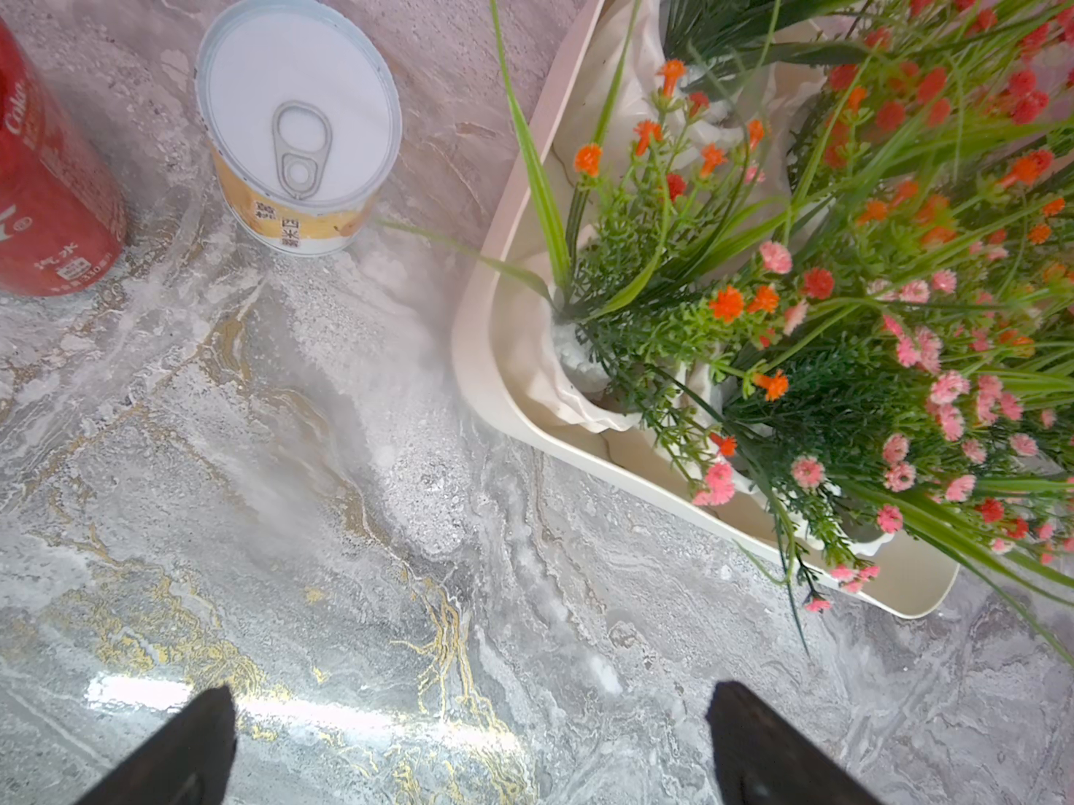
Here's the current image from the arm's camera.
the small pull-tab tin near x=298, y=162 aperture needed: 2.0 cm
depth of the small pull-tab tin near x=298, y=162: 18.9 cm
